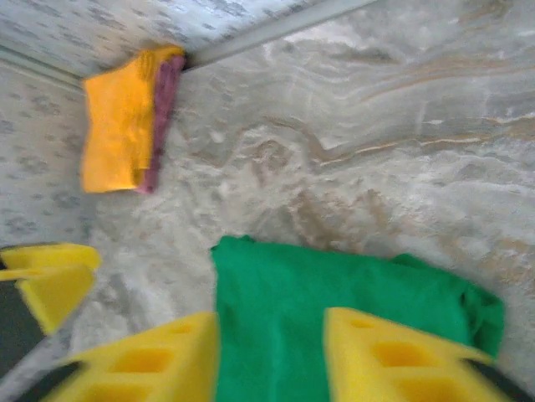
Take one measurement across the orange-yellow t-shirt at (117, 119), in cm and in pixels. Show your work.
True size ≈ 23.4 cm
Endpoints: (96, 192), (137, 56)
Apparent size = √((137 − 96)² + (192 − 56)²) = 142 px
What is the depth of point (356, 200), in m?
0.26
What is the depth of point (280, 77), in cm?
33.6
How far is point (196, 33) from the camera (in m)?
0.43
